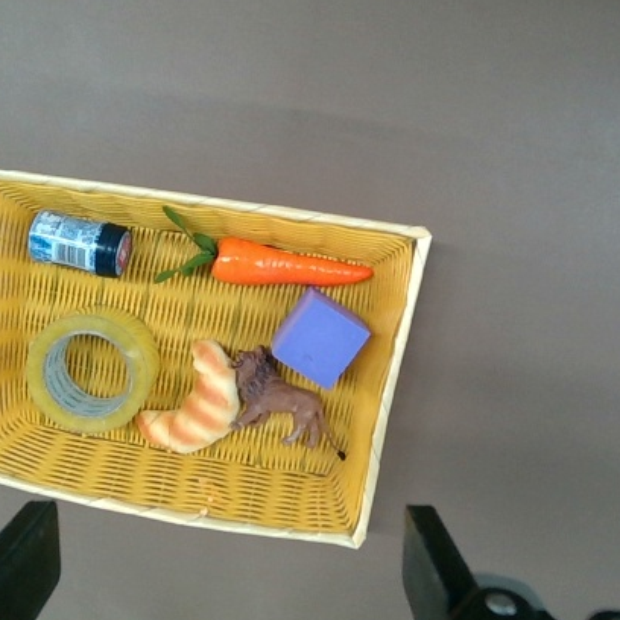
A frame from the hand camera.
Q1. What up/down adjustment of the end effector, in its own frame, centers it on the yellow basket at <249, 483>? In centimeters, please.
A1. down 16.0 cm

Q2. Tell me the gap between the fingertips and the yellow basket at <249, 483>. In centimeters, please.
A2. 42.1 cm

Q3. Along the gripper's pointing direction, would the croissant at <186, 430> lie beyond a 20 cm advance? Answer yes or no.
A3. yes

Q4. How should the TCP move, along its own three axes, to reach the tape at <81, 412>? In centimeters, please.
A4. left 16.5 cm / down 8.3 cm / forward 37.2 cm

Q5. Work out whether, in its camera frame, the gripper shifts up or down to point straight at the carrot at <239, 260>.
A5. up

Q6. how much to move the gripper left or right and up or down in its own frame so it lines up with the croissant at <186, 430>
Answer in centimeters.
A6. left 6.9 cm / down 10.2 cm

